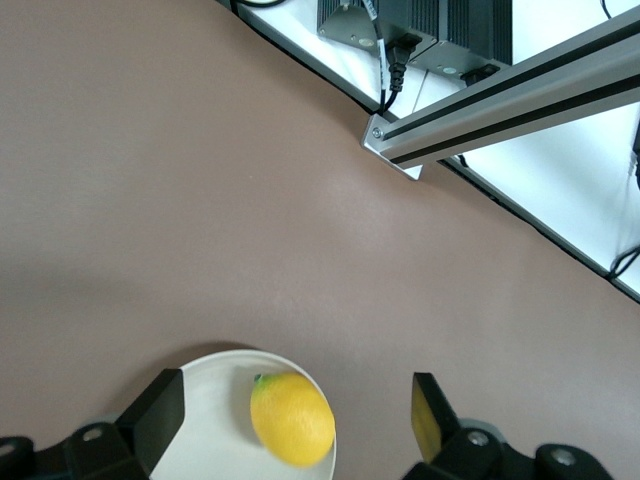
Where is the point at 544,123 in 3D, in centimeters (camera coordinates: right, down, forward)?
(15.7, -8.6, 27.3)

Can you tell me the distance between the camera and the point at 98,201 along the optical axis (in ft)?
0.978

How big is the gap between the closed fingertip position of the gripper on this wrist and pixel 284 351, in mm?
206

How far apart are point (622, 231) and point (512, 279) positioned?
28.0cm

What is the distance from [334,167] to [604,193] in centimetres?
49.2

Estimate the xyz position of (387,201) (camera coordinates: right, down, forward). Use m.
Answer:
(0.071, -0.047, 0.426)

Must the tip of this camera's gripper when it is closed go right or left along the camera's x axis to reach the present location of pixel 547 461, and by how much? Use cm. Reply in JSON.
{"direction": "right", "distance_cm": 6.6}

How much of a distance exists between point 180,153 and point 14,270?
14.8cm

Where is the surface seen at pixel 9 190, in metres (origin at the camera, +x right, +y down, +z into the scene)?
(-0.223, -0.038, 0.273)

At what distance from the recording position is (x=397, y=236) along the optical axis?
43.0 cm

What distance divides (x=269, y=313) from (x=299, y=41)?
0.880 feet

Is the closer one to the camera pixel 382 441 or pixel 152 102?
pixel 152 102

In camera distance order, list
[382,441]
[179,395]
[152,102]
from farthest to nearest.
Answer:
1. [382,441]
2. [152,102]
3. [179,395]

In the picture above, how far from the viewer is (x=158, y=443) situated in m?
0.128

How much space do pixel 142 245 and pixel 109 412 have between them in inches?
5.17

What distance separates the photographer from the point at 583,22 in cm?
61.5

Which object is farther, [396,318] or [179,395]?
[396,318]

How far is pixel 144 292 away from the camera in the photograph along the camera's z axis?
311mm

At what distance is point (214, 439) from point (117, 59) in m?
0.322

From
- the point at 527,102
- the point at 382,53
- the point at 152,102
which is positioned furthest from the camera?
the point at 382,53

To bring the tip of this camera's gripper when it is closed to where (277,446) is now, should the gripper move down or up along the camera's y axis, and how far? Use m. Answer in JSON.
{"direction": "down", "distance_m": 0.099}

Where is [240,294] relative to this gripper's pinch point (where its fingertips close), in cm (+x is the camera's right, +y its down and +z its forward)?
(-6.4, -1.7, 18.3)

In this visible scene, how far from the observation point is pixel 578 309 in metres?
0.584

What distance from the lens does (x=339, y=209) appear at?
398mm

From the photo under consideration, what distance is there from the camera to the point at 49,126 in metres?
0.285

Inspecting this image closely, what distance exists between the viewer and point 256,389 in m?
0.325

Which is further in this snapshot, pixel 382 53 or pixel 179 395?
pixel 382 53
